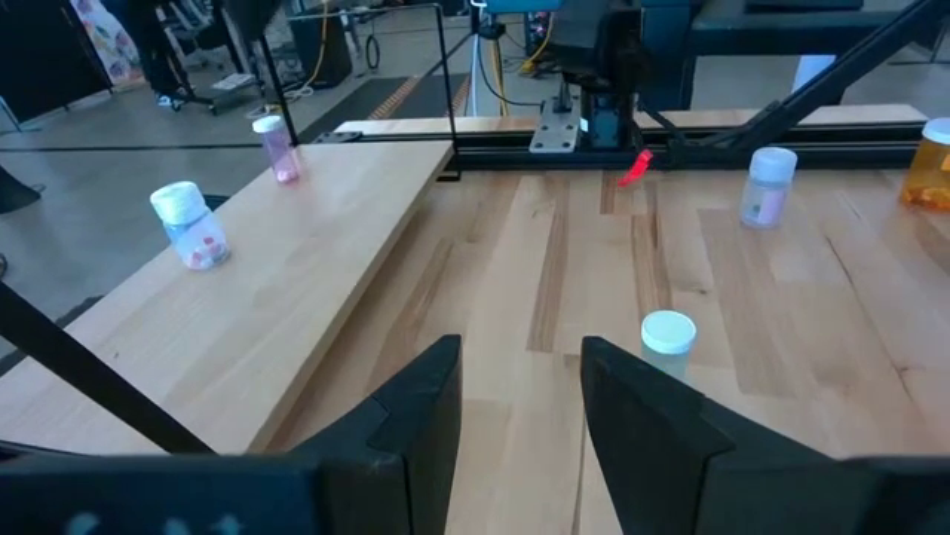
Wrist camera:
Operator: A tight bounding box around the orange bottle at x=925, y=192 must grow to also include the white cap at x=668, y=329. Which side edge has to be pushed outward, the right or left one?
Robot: Left
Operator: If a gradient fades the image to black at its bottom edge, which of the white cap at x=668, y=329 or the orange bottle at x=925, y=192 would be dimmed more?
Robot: The white cap
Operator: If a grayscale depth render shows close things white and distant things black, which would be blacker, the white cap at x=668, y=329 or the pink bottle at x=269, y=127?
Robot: The pink bottle
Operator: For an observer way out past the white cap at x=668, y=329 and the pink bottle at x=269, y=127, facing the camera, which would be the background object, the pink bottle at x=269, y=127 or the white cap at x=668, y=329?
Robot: The white cap
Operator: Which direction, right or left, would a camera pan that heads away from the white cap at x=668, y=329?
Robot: Left
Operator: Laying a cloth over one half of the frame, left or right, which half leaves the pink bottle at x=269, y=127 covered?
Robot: Left
